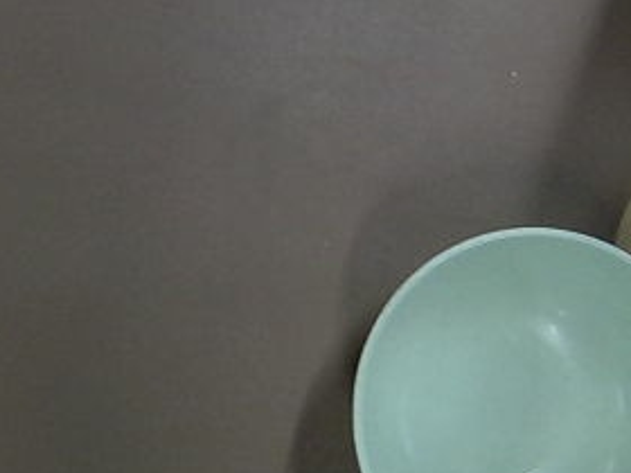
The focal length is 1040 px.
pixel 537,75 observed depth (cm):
45.1
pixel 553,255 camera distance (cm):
39.5
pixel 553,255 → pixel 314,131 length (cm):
10.8
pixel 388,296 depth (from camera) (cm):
43.2
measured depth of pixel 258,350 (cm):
42.2
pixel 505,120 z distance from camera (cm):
44.7
